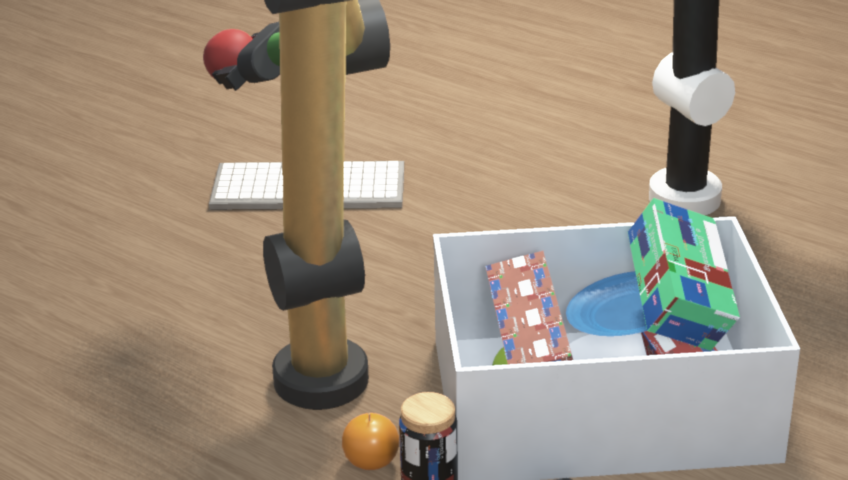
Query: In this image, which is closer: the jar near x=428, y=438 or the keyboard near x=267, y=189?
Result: It looks like the jar is nearer.
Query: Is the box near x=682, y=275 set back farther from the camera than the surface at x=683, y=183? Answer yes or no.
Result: no
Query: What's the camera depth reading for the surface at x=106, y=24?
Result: Roughly 10.1 ft from the viewpoint.
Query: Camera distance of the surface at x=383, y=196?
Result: The surface at x=383, y=196 sits about 8.0 ft away.
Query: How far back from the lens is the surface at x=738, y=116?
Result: The camera is 8.8 ft from the surface at x=738, y=116.
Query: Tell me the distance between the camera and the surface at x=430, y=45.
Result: Roughly 9.7 ft from the viewpoint.
